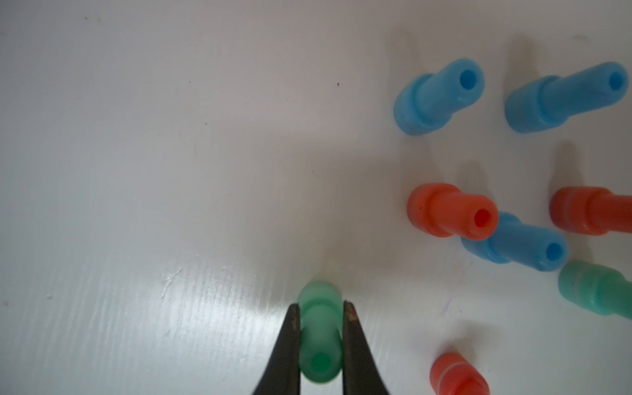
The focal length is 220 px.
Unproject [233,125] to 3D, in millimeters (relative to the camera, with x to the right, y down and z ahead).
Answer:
(-44, -32, 110)

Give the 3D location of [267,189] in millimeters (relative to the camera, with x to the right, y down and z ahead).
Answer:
(-28, -2, 114)

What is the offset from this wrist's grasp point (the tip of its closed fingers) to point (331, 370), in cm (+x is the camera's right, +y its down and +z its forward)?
(0.3, 0.9, -1.5)

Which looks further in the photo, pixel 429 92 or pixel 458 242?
pixel 458 242

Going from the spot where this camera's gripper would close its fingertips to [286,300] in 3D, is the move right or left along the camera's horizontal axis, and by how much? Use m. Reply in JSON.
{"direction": "left", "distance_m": 0.019}

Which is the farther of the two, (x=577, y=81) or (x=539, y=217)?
(x=539, y=217)

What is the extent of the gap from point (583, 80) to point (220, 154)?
0.566ft

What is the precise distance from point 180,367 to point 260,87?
0.452ft

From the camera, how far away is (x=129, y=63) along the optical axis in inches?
4.02

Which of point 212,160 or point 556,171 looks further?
point 556,171

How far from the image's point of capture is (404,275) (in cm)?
12.8

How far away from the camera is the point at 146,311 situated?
0.354ft

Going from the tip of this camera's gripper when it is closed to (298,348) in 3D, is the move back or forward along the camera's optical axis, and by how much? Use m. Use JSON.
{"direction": "back", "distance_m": 0.021}

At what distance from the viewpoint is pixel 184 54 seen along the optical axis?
0.105 meters

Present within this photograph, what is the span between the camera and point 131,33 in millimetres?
102

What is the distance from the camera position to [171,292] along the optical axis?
10.9 centimetres

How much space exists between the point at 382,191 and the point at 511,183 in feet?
0.269

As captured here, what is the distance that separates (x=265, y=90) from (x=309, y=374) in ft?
0.381

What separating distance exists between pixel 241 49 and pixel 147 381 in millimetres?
160

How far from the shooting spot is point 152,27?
103 millimetres

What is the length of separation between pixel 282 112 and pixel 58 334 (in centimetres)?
14.3

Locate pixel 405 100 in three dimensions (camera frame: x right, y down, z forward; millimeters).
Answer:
(42, -44, 112)

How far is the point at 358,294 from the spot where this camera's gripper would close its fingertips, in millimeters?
36

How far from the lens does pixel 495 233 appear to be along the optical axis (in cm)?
11.5

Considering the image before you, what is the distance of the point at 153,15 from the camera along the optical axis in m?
0.103
